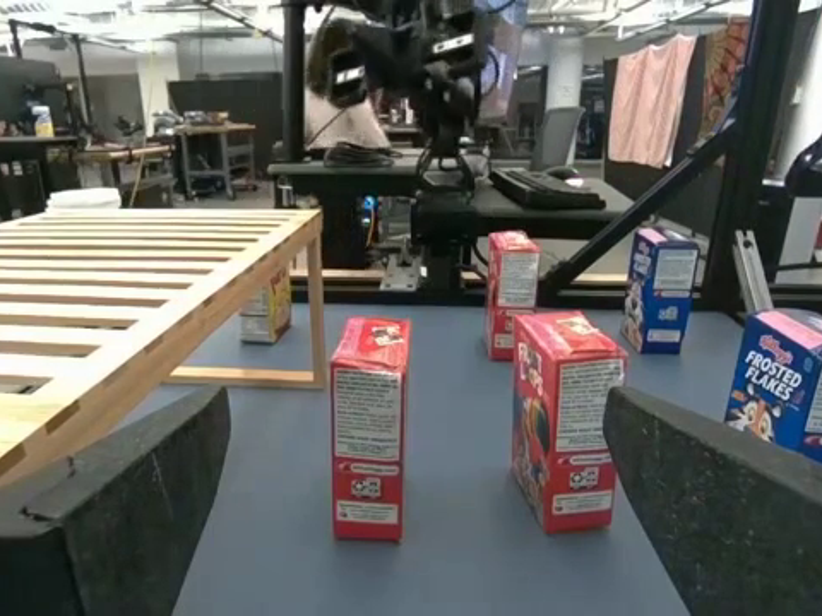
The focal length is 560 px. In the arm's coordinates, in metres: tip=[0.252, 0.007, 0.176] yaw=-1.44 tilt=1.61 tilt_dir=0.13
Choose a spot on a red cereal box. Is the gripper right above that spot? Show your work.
Red cereal box: at (370, 361)
Spot straight below the gripper: (418, 522)
Error right in the picture ≈ -0.012 m
Error up in the picture ≈ 0.180 m
Picture right, in the arm's axes = (cos(yaw), sin(yaw)) = (cos(-1.44), sin(-1.44)) = (0.130, -0.991)
Picture up, in the arm's axes = (-sin(yaw), cos(yaw)) = (0.991, 0.130)
Move = error right × picture right + error up × picture up = -0.012 × (0.130, -0.991) + 0.180 × (0.991, 0.130) = (0.177, 0.035) m
Target = tip + move = (0.252, 0.007) + (0.177, 0.035) = (0.429, 0.042) m
Length of the move = √(0.177² + 0.035²) = 0.180 m
Lined up (within 0.02 m)? 0.180 ≥ 0.02, so no
